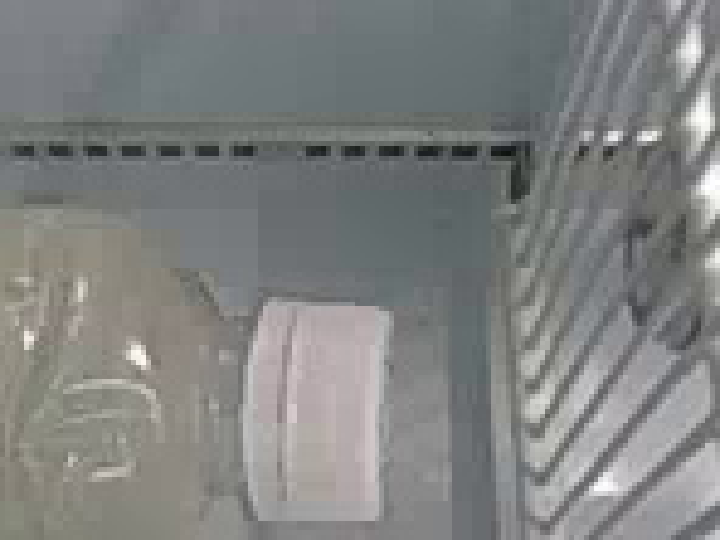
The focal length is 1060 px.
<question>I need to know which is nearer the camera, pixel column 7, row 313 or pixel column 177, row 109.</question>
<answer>That's pixel column 7, row 313.</answer>
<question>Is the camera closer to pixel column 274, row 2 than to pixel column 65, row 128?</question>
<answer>yes</answer>
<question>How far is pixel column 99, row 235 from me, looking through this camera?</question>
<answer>I'd say 141 mm.</answer>
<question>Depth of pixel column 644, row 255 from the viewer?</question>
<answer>Approximately 257 mm.</answer>
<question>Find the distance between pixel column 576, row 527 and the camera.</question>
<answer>Close to 372 mm.</answer>
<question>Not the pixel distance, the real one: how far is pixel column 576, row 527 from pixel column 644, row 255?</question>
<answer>Straight line: 149 mm.</answer>
